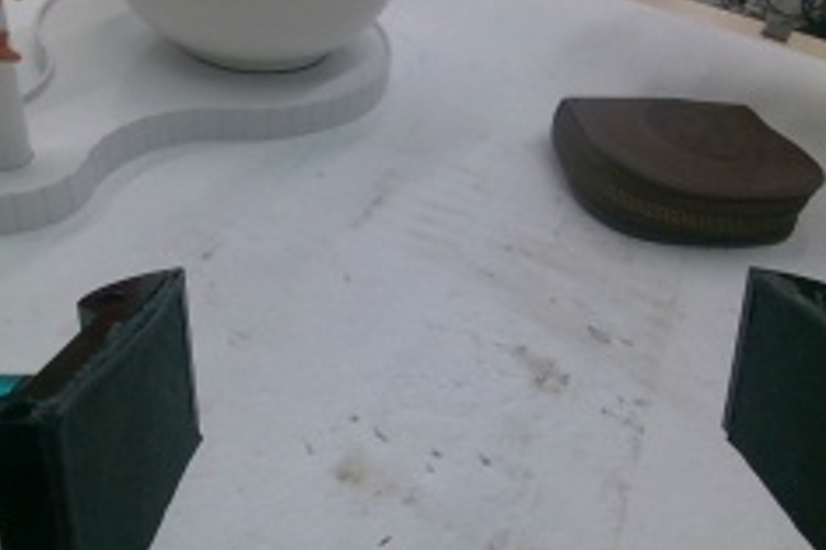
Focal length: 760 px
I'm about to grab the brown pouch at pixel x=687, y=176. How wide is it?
around 110mm
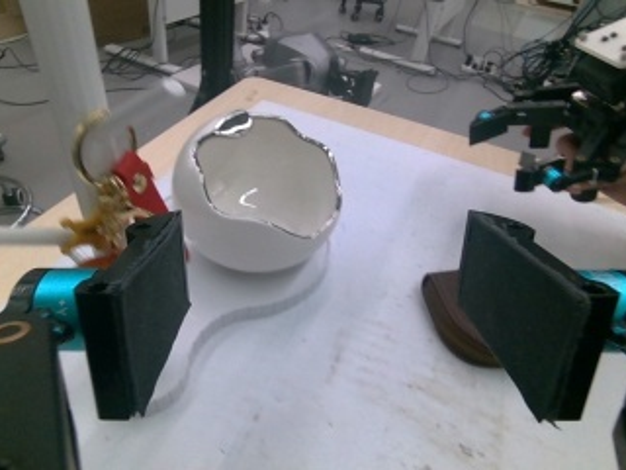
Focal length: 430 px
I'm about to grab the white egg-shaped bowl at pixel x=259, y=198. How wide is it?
around 133mm
